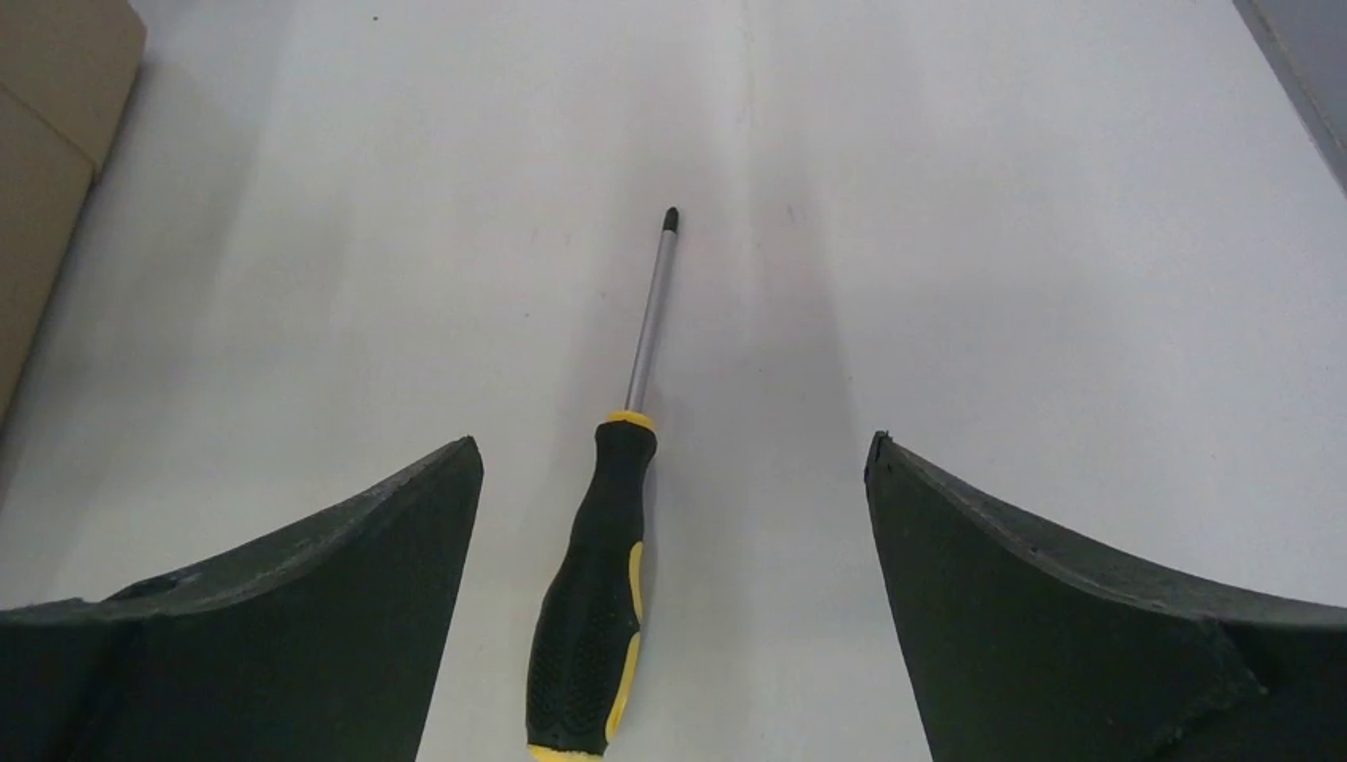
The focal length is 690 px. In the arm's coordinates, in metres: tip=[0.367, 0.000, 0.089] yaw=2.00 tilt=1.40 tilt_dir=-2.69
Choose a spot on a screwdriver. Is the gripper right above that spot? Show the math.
Screwdriver: pixel (586, 635)
Going straight down, the gripper lands at: (701, 552)
Offset right in the picture ≈ -0.029 m
Offset up in the picture ≈ -0.029 m
Picture right, in the arm's axes = (cos(yaw), sin(yaw)) = (cos(2.00), sin(2.00)) = (-0.416, 0.909)
Picture up, in the arm's axes = (-sin(yaw), cos(yaw)) = (-0.909, -0.416)
Move = offset right · picture right + offset up · picture up = -0.029 · (-0.416, 0.909) + (-0.029) · (-0.909, -0.416) = (0.038, -0.014) m
New position = tip + move = (0.367, 0.000) + (0.038, -0.014) = (0.405, -0.014) m
Distance to move = √(0.038² + (-0.014)²) = 0.040 m
Lined up (within 0.02 m)? 0.040 ≥ 0.02, so no
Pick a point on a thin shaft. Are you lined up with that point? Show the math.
Thin shaft: pixel (642, 364)
Going straight down, the gripper lands at: (701, 552)
Offset right in the picture ≈ -0.019 m
Offset up in the picture ≈ 0.068 m
Picture right, in the arm's axes = (cos(yaw), sin(yaw)) = (cos(2.00), sin(2.00)) = (-0.416, 0.909)
Picture up, in the arm's axes = (-sin(yaw), cos(yaw)) = (-0.909, -0.416)
Move = offset right · picture right + offset up · picture up = -0.019 · (-0.416, 0.909) + 0.068 · (-0.909, -0.416) = (-0.054, -0.046) m
New position = tip + move = (0.367, 0.000) + (-0.054, -0.046) = (0.313, -0.046) m
Distance to move = √((-0.054)² + (-0.046)²) = 0.071 m
Lined up (within 0.02 m)? 0.071 ≥ 0.02, so no
